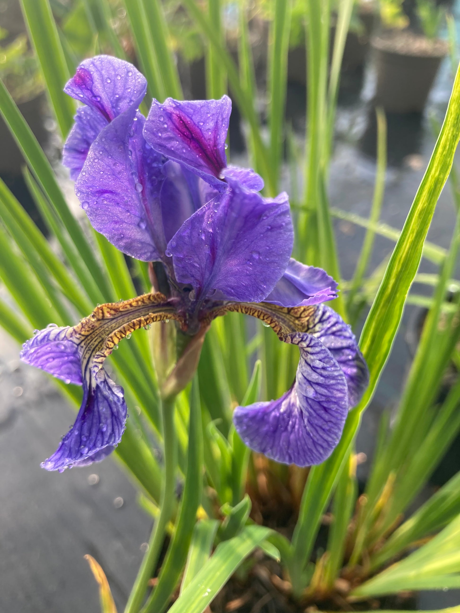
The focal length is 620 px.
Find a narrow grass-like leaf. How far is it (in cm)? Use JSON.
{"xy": [374, 214], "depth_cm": 23.8}
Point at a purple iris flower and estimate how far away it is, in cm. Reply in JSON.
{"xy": [198, 264], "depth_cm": 13.3}
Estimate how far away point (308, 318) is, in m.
0.150
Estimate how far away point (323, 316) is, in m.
0.152
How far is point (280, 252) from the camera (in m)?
0.127
